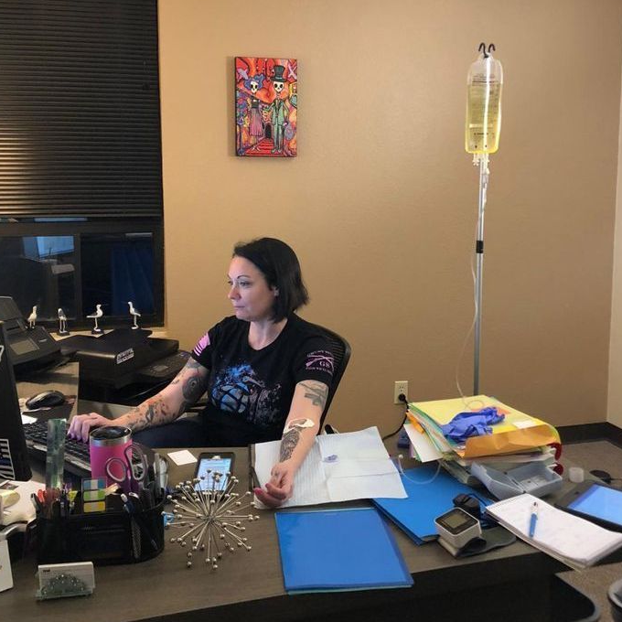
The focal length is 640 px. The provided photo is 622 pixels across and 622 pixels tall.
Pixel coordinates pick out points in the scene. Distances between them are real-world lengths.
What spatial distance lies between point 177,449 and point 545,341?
8.30ft

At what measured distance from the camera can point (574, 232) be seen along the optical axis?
3.48 m

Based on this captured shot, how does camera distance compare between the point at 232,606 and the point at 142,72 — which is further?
the point at 142,72

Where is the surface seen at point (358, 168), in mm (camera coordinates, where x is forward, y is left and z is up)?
(3180, -234, 709)

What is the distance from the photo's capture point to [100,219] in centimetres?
305

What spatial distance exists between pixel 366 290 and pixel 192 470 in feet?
6.35

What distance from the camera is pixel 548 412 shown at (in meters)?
3.59

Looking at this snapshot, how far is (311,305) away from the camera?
3.21 metres

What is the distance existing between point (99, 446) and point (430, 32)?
275 centimetres

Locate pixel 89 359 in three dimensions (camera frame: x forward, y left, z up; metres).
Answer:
(2.48, 0.87, -0.19)

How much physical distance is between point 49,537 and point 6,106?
2.40m

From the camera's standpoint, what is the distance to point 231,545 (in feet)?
3.76

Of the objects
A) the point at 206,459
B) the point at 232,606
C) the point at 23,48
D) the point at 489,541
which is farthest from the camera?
the point at 23,48

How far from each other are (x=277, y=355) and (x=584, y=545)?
3.32 ft

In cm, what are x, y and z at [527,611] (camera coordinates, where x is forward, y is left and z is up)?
(121, -41, -57)

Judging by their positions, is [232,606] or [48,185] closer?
[232,606]

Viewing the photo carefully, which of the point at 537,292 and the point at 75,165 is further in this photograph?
the point at 537,292

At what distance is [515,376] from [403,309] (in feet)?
2.49

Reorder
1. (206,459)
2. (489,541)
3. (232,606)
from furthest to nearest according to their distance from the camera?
(206,459), (489,541), (232,606)

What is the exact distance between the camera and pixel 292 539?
1165 mm

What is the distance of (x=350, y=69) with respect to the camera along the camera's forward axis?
10.2ft

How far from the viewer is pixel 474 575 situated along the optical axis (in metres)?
1.11

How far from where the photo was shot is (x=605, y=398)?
3.65m
